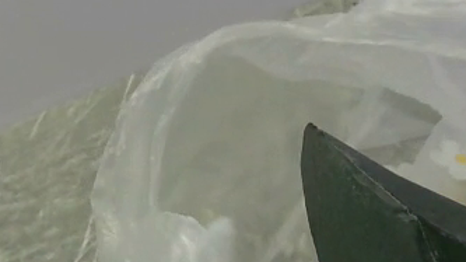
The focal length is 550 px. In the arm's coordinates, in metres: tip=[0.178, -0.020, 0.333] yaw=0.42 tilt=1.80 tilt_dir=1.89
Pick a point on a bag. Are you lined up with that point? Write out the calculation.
Bag: pixel (230, 208)
Where the gripper would land if lowered vertically: below the picture
Offset right in the picture: about -0.071 m
Offset up in the picture: about 0.263 m
Picture right, in the arm's axes = (cos(yaw), sin(yaw)) = (cos(0.42), sin(0.42)) = (0.913, 0.408)
Picture up, in the arm's axes = (-sin(yaw), cos(yaw)) = (-0.408, 0.913)
Move = offset right * picture right + offset up * picture up = -0.071 * (0.913, 0.408) + 0.263 * (-0.408, 0.913) = (-0.172, 0.211) m
New position = tip + move = (0.178, -0.020) + (-0.172, 0.211) = (0.006, 0.191) m
Length of the move = sqrt((-0.172)^2 + 0.211^2) = 0.272 m
Lined up (within 0.02 m)? 0.272 >= 0.02, so no
